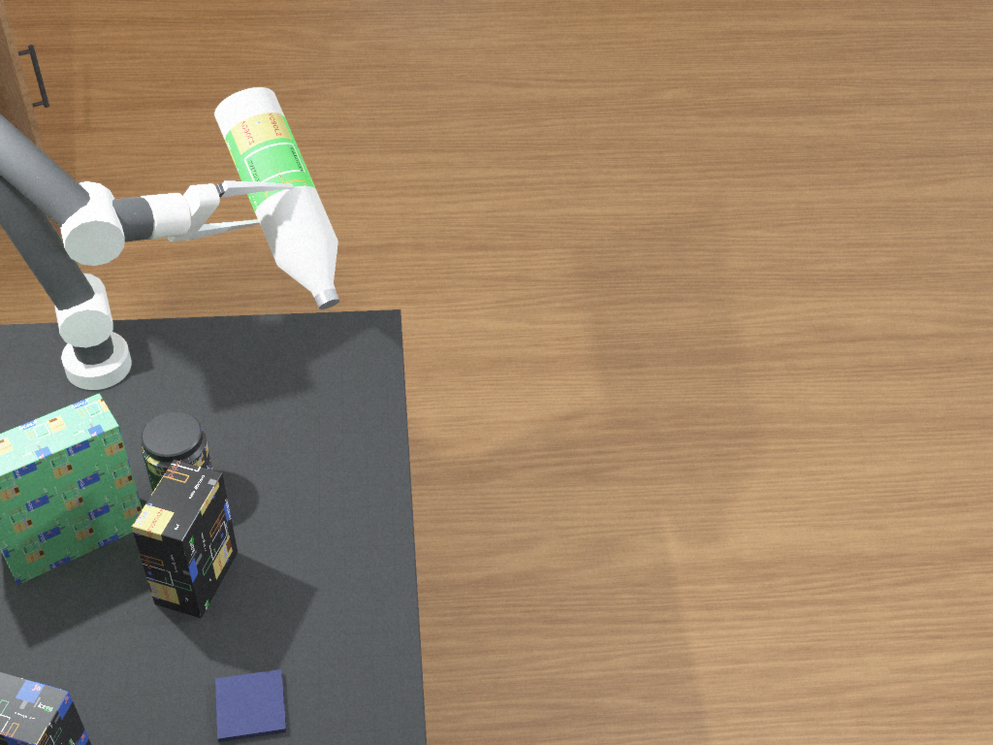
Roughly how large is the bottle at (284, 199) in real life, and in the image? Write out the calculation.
Physical size ≈ 32.0 cm
Endpoints: (239, 91), (330, 307)
Apparent size = √((330 - 239)² + (307 - 91)²) = 234 px
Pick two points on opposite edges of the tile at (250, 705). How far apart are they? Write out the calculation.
Physical size ≈ 7.6 cm
Endpoints: (216, 710), (283, 701)
Apparent size = √((283 - 216)² + (710 - 701)²) = 68 px
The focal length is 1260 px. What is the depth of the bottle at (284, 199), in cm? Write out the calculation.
Distance from the camera = focal length · physical size / apparent size = 1260 · 32.0 / 234 = 172.3 cm
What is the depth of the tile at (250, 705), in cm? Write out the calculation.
Distance from the camera = focal length · physical size / apparent size = 1260 · 7.6 / 68 = 140.8 cm
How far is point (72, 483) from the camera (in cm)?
148.7
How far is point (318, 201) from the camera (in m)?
1.693
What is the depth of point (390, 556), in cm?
159.7
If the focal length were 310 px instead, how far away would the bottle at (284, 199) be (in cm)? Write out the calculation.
Distance from the camera = focal length · physical size / apparent size = 310 · 32.0 / 234 = 42.4 cm
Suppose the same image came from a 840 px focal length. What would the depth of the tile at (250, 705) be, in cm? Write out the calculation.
Distance from the camera = focal length · physical size / apparent size = 840 · 7.6 / 68 = 93.9 cm
